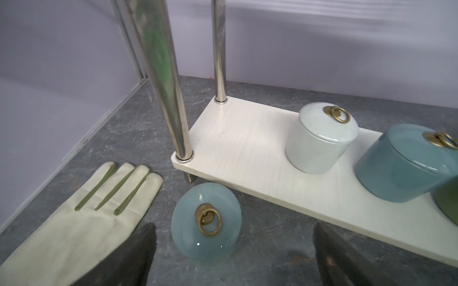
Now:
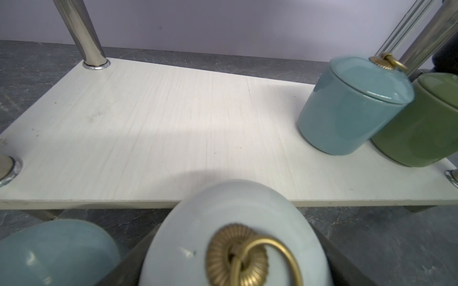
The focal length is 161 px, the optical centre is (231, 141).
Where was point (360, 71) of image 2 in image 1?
[410, 142]
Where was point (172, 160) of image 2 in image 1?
[260, 169]
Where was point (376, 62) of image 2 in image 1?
[427, 138]
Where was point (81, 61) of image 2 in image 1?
[213, 97]
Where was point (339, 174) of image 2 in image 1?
[384, 215]
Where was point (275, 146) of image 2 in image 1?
[331, 179]
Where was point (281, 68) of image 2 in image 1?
[357, 108]
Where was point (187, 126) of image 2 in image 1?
[270, 150]
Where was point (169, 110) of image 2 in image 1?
[260, 137]
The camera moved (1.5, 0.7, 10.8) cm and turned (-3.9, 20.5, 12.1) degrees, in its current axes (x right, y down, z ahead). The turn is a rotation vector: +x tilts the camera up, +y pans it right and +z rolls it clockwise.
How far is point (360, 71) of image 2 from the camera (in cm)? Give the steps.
Same point in image 1: (410, 142)
Lens distortion: small
Corrected for the turn = (410, 142) rotated by (3.9, -20.5, -12.1) degrees = (312, 109)
Shift in x = 312 − 360 = -48 px
Pixels from centre = 312 − 231 = 81 px
Depth = (focal length × move right − pixels from centre × move ahead) / shift = (161 × 1.5 − 81 × 10.8) / (-48) = (241.5 − 874.8) / (-48) = -633.3 / (-48) = 13.2 cm
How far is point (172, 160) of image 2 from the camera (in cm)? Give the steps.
Same point in image 1: (260, 169)
Lens distortion: small
Corrected for the turn = (260, 169) rotated by (3.9, -20.5, -12.1) degrees = (206, 157)
Shift in x = 206 − 172 = 34 px
Pixels from centre = 206 − 231 = -25 px
Depth = (focal length × move right − pixels from centre × move ahead) / shift = (161 × 1.5 − (-25) × 10.8) / 34 = (241.5 − (-270)) / 34 = 511.5 / 34 = 15.0 cm
